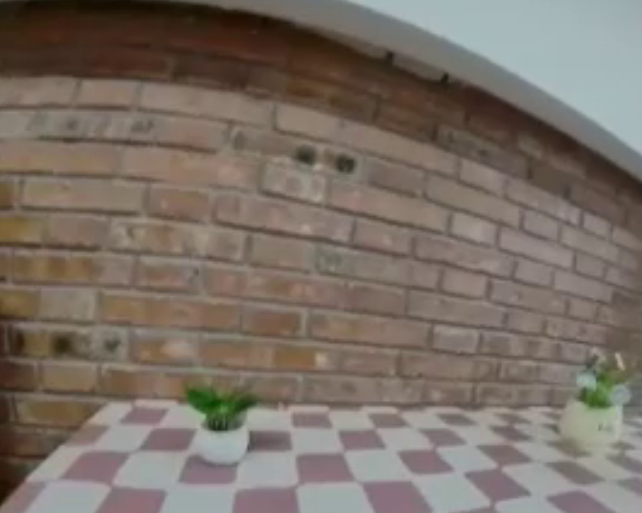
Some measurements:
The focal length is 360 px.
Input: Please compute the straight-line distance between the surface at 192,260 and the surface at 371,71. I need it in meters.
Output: Approximately 0.479 m.
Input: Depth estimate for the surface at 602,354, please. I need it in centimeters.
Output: The camera is 77.1 cm from the surface at 602,354.
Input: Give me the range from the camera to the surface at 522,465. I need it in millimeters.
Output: The camera is 402 mm from the surface at 522,465.
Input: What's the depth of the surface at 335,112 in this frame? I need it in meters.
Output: Estimated at 0.731 m.
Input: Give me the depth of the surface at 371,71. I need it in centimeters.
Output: Somewhere near 74.3 cm.
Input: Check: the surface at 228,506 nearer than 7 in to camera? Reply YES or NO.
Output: NO
